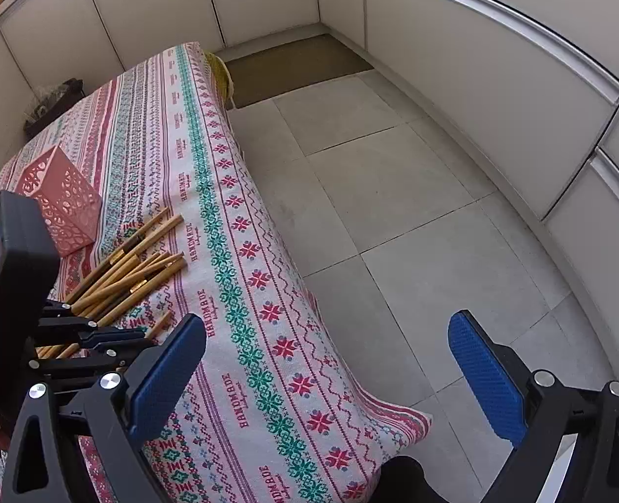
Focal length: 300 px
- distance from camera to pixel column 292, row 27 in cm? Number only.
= 100.2
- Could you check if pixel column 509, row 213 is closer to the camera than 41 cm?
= No.
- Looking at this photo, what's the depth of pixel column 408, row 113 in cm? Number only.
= 77.4
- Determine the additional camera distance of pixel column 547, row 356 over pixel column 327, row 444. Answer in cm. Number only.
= 26.8
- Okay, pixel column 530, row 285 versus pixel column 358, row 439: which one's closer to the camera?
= pixel column 358, row 439
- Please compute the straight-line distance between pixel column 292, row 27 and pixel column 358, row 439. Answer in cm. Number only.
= 134.0
